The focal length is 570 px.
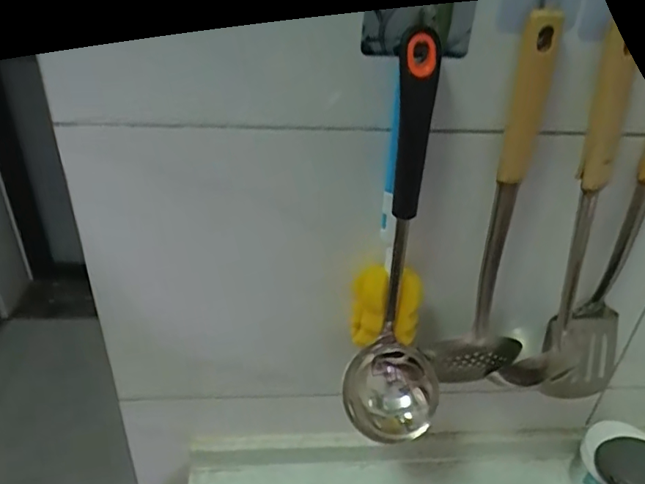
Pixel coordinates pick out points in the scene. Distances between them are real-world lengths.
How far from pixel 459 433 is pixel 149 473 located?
358 mm

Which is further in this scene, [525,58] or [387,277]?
[387,277]

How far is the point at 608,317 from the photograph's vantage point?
55.6 cm

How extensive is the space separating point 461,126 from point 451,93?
2.9 cm

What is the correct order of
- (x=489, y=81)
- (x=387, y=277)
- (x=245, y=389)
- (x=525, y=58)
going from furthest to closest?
(x=245, y=389) > (x=387, y=277) > (x=489, y=81) > (x=525, y=58)

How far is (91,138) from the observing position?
15.98 inches

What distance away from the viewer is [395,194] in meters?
0.427

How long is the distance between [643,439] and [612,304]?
0.559 ft

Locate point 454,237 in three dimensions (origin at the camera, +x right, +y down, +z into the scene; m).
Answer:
(0.117, -0.004, 0.500)

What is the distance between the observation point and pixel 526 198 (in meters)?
0.450

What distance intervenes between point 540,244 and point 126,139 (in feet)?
1.183

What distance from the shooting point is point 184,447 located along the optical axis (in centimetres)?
62.6

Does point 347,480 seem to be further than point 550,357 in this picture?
Yes

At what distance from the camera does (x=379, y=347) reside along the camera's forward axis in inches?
19.72

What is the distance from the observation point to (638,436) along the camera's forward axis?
60.6 centimetres

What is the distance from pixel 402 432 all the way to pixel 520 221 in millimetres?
202

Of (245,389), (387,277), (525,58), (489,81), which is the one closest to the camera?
(525,58)

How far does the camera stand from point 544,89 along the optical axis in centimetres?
39.9

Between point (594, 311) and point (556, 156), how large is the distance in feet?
0.598

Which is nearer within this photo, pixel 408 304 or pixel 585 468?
pixel 408 304

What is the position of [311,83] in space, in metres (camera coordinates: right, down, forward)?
(-0.008, -0.111, 0.399)

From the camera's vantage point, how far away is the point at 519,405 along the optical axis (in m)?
0.637

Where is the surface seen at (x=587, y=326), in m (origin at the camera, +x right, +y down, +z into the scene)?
(0.261, 0.084, 0.559)
